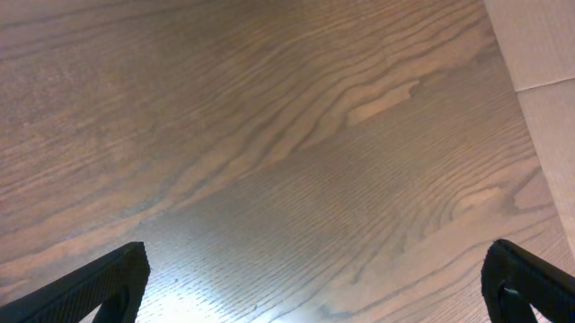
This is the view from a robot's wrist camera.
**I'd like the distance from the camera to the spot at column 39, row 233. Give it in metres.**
About 0.274 m

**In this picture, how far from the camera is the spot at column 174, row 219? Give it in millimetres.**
About 306 mm

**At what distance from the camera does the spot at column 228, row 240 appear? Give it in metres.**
About 0.320 m

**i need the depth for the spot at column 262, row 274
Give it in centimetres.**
About 32.9 cm

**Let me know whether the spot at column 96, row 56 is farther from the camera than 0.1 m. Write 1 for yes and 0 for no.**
1

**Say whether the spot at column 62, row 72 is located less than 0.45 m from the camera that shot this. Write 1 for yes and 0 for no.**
1

